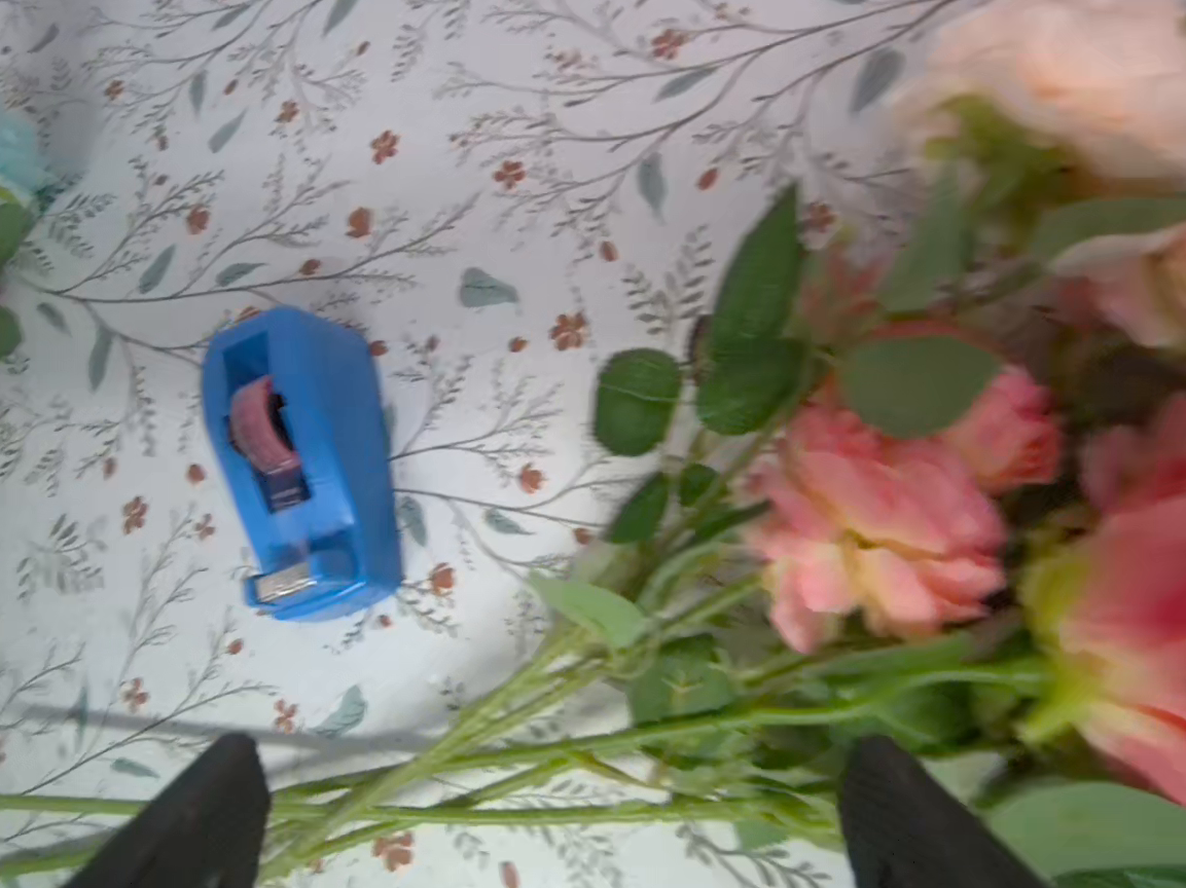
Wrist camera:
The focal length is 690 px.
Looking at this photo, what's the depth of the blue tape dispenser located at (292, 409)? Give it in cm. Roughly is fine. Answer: 27 cm.
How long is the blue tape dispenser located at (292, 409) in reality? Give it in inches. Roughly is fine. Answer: 5 in.
